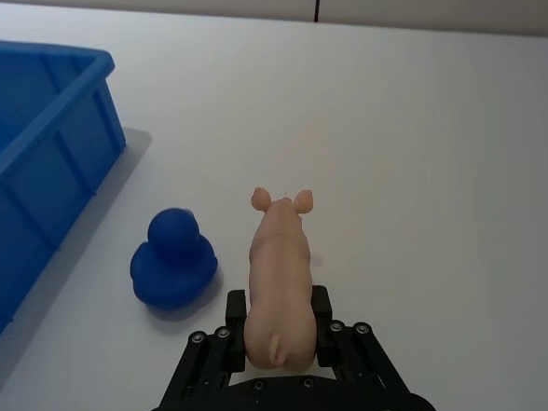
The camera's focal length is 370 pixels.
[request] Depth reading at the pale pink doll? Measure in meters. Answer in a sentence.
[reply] Its depth is about 0.155 metres.
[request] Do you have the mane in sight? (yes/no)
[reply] No.
